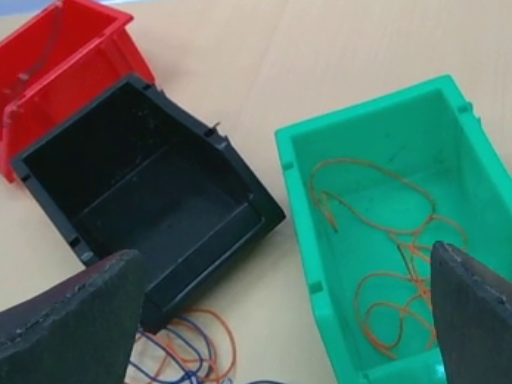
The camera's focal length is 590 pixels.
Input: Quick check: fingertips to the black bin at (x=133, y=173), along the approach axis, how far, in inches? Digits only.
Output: 10.0
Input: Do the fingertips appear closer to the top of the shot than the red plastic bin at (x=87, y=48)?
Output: no
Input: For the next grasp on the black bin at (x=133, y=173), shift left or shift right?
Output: left
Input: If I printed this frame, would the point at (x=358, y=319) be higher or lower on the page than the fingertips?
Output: lower
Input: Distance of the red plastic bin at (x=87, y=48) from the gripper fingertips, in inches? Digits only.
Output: 17.0
